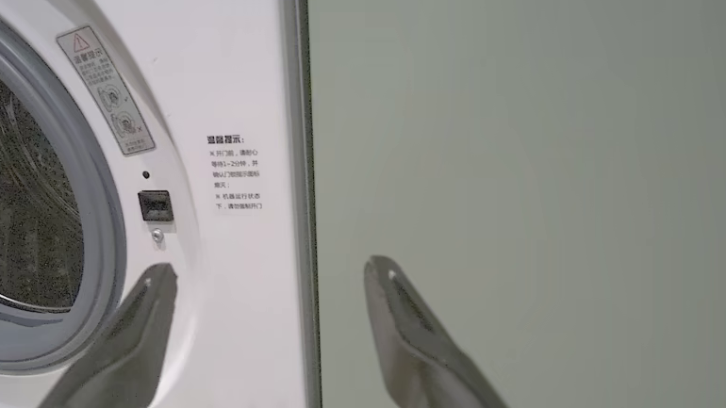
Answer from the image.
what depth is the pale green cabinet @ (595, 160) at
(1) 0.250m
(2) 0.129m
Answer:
1
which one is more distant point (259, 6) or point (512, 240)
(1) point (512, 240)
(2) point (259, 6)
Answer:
1
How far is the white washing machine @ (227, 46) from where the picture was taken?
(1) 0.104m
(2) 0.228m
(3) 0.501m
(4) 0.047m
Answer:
2
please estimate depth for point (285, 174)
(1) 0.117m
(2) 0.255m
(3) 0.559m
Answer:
2
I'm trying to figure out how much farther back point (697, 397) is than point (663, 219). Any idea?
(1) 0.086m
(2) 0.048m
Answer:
2
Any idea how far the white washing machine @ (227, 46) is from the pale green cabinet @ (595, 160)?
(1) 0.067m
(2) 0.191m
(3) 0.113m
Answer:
2
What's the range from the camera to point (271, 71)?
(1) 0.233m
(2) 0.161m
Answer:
1
